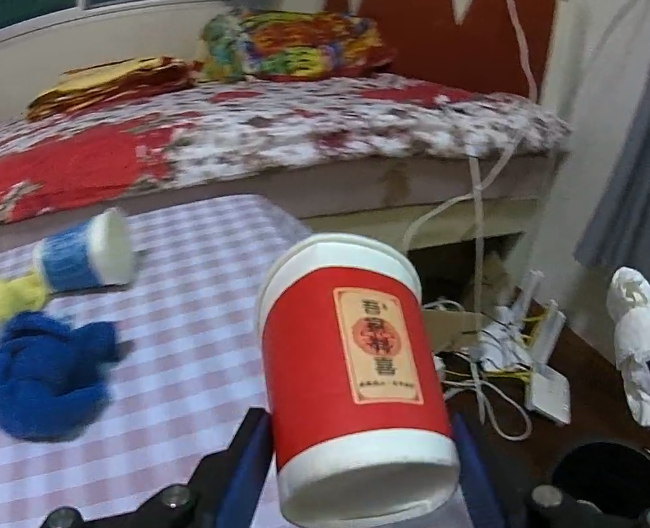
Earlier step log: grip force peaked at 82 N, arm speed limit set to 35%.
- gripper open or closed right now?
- Partly open, jaws around a cup
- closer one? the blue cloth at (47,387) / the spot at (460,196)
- The blue cloth at (47,387), it seems.
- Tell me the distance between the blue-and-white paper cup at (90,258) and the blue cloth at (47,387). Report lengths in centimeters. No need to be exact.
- About 14cm apart.
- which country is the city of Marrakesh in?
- Morocco
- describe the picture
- A gripper holds a paper cup over a checked tablecloth in a bedroom, with another cup and a blue cloth to the left and a bed behind.
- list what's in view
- Two paper cups, a blue cloth, something yellow, a checked tablecloth, a bed with a pillow and bedding, white cables and networking-type boxes, a grey curtain and a dark bin-like container.
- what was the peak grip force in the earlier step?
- 82 N
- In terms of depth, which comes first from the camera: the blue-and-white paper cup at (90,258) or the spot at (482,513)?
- The spot at (482,513).
